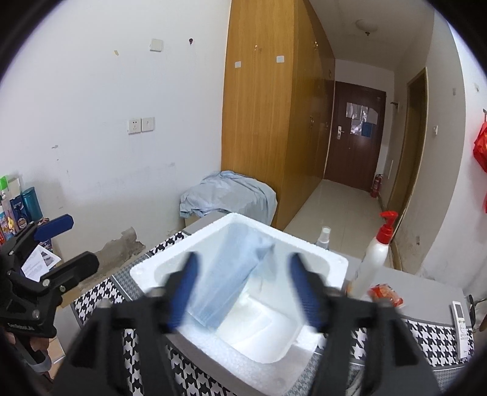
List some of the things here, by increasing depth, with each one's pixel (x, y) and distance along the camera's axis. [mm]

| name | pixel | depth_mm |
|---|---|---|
| white foam box | [263, 345] | 223 |
| white red pump bottle | [375, 256] | 237 |
| red plastic snack package | [376, 292] | 289 |
| wooden wardrobe | [279, 83] | 1091 |
| light blue cloth | [224, 191] | 1334 |
| red fire extinguisher | [377, 182] | 2775 |
| brown door | [356, 132] | 2838 |

